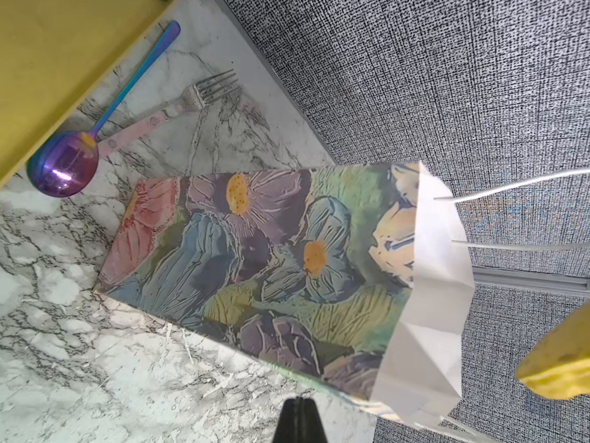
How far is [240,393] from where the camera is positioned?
404 millimetres

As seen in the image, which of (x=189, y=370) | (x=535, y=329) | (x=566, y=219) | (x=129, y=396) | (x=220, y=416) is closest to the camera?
(x=129, y=396)

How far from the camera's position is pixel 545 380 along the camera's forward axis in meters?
0.186

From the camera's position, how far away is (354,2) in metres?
0.380

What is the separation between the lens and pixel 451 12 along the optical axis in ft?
1.162

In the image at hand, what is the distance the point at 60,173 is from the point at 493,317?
0.992m

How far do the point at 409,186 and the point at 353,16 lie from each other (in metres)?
0.350

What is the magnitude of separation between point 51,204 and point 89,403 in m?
0.169

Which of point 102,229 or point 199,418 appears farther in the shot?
point 199,418

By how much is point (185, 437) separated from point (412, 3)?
0.543m

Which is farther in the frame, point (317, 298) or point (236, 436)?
point (236, 436)

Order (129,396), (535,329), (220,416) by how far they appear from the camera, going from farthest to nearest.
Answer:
(535,329)
(220,416)
(129,396)

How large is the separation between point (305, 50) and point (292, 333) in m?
0.421

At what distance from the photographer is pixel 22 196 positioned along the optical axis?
228mm

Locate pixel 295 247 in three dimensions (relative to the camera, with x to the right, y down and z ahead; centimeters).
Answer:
(0.1, 1.4, 15.6)

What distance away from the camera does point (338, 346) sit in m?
0.120

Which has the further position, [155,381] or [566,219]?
[566,219]

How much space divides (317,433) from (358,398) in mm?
38

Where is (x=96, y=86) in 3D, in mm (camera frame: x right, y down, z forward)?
(-169, -107, 261)

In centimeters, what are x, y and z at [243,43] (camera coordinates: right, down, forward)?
(-6.6, -21.5, 40.4)

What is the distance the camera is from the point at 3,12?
0.727 ft

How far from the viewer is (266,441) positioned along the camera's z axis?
44.7 centimetres

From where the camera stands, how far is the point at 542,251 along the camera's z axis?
2.300 ft
